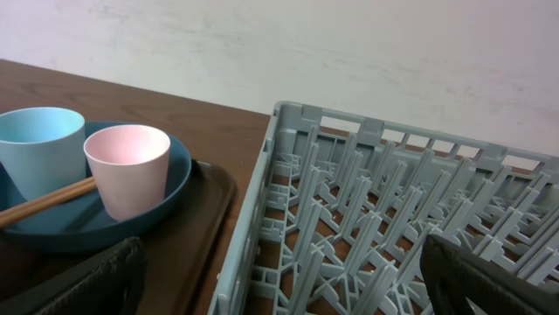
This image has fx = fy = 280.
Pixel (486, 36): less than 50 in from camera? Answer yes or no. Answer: Yes
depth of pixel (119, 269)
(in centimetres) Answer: 8.1 cm
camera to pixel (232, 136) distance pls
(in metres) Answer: 0.503 m
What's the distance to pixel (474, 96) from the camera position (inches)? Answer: 21.6 in
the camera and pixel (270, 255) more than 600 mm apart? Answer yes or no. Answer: No
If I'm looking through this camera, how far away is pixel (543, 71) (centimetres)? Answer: 51.4 cm
